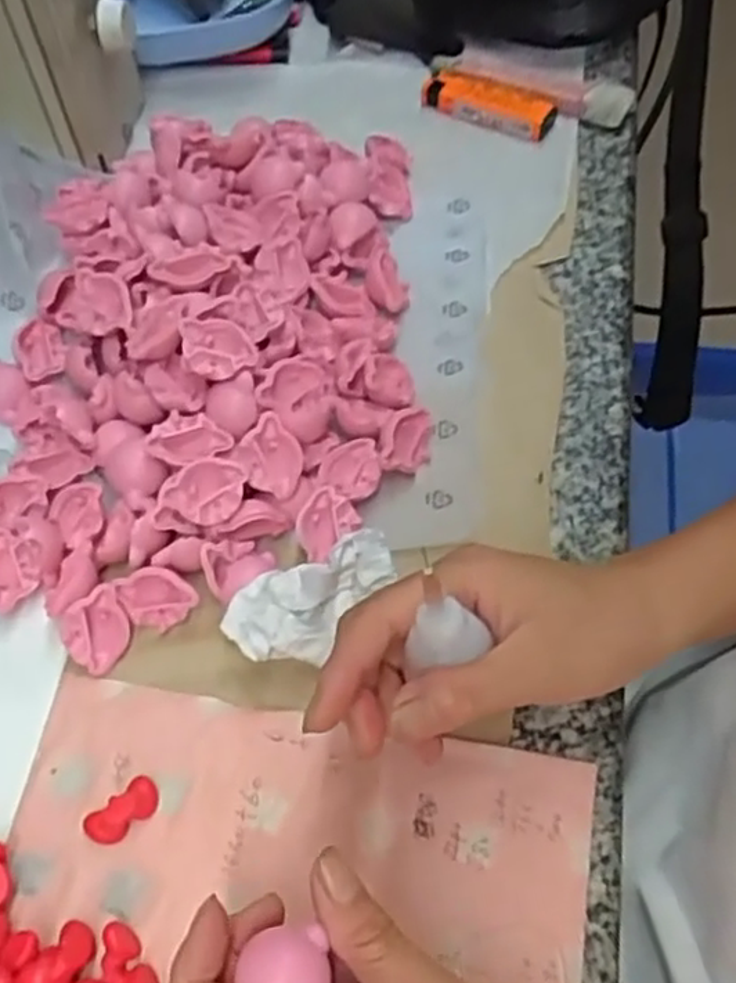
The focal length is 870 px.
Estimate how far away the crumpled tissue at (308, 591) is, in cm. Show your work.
Edges: (367, 527), (254, 661)
Actual size ≈ 7.4 cm
Size in pixels = sqrt((367 - 254)^2 + (661 - 527)^2) = 175 px
Distance = focal length * actual size / size in pixels = 870 * 7.4 / 175 = 36.8 cm
